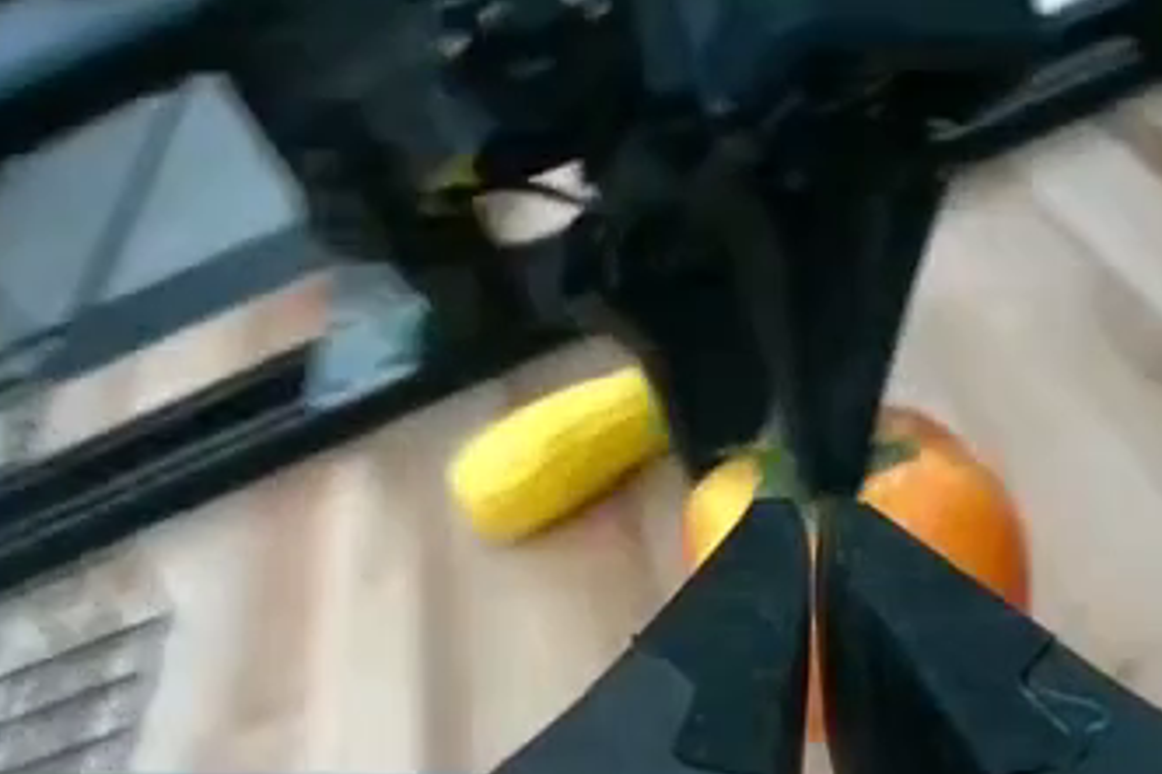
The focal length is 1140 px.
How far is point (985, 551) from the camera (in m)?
0.25
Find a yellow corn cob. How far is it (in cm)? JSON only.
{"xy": [575, 439], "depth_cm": 44.1}
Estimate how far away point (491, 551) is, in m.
0.46
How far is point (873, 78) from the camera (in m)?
0.22
